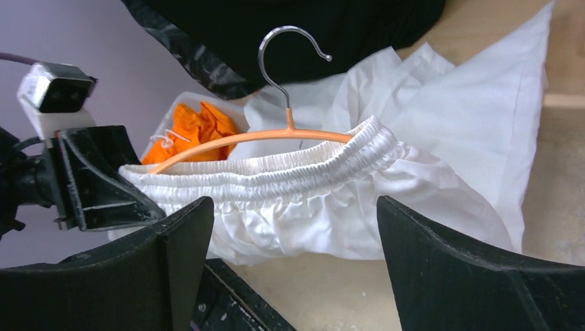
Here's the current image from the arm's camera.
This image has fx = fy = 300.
**Which side of the fingers is the elastic waistband on, and how far over? Measure in mm. No need to be exact. Spell it out.**
Thirty millimetres to the left

**lateral offset of the chrome hook from the gripper fingers? Measure in mm. No need to be exact. Spell it out.**
Eleven millimetres to the left

**What's the distance from my viewpoint to the elastic waistband? Measure in mm. No need to be exact. Spell it out.**
Two hundred fifty-three millimetres

**How much approach distance remains between the fingertips and the chrome hook? Measure in mm. No need to be exact. Spell it out.**
Three hundred thirty-six millimetres

